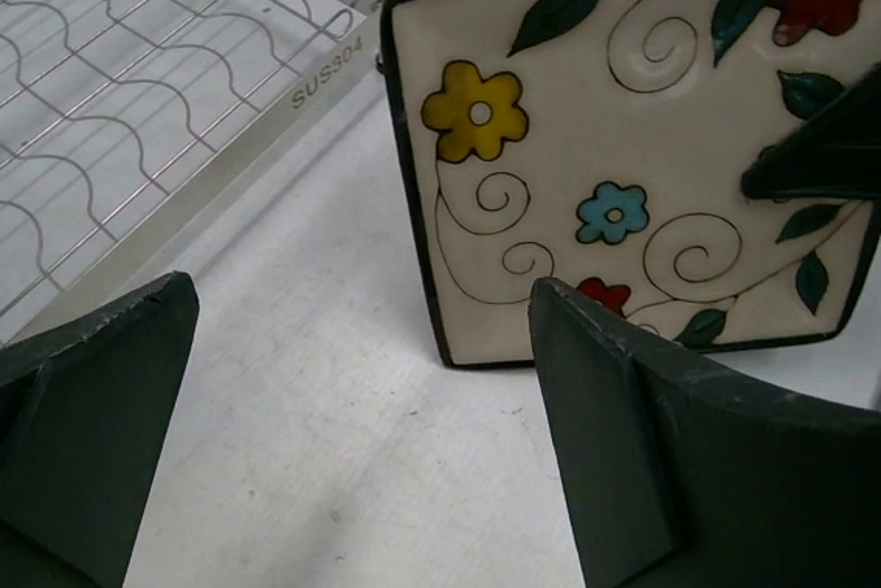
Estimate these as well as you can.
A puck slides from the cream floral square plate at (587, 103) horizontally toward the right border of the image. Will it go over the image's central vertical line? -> no
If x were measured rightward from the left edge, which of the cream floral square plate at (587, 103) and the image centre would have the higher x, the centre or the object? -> the object
